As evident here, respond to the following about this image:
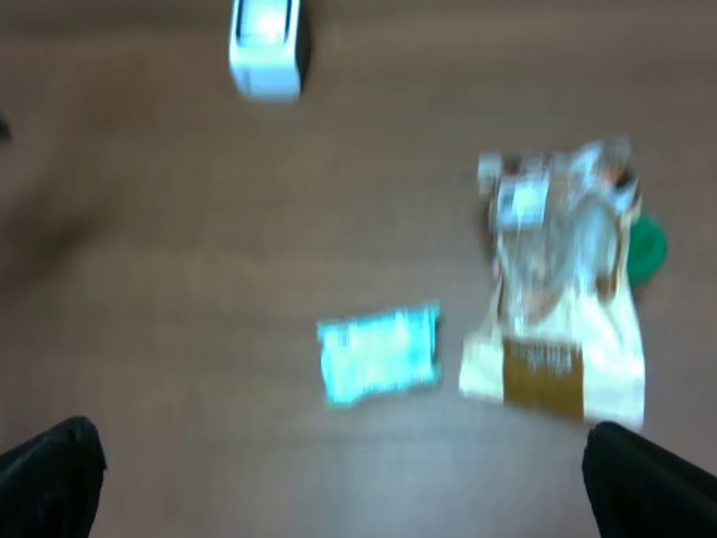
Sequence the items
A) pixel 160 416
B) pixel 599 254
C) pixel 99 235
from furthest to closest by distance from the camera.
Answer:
1. pixel 99 235
2. pixel 160 416
3. pixel 599 254

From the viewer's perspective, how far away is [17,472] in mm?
71

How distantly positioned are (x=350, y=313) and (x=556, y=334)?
205 millimetres

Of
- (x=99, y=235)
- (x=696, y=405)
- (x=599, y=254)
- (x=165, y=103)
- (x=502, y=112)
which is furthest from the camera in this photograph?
(x=165, y=103)

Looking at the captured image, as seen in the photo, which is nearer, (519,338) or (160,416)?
(519,338)

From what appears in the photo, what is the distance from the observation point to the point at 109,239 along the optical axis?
608 millimetres

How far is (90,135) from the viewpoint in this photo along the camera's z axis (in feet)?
2.25

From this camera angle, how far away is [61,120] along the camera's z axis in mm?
707

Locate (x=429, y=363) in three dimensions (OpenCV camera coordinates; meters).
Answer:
(0.067, 0.090, 0.460)

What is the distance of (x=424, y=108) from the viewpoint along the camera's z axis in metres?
0.59

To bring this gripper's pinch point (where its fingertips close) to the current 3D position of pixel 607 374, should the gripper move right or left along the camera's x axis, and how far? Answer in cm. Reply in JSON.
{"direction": "right", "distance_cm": 19.6}

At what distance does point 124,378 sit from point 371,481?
0.965ft

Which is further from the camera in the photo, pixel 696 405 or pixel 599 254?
pixel 696 405

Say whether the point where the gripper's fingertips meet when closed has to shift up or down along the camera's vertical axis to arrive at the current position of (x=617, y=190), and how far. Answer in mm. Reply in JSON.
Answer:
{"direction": "up", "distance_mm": 96}

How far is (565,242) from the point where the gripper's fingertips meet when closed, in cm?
36.2

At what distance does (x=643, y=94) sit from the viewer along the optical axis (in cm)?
54.1

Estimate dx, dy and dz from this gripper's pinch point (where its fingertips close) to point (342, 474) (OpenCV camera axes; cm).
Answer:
(-1.4, 15.8, 36.0)

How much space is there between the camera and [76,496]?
0.281 feet

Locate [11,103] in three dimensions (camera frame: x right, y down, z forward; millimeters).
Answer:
(-541, -257, 742)

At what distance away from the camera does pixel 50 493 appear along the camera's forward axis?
0.257ft

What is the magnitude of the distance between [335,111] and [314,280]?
22.8 cm

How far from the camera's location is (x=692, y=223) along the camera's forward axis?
47.9cm

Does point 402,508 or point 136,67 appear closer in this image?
point 402,508

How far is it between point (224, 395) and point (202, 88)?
16.86 inches

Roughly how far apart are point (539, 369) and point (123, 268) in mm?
484

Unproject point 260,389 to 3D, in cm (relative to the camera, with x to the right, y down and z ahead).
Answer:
(-10.1, 12.4, 50.0)

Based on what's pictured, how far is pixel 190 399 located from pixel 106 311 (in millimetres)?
161
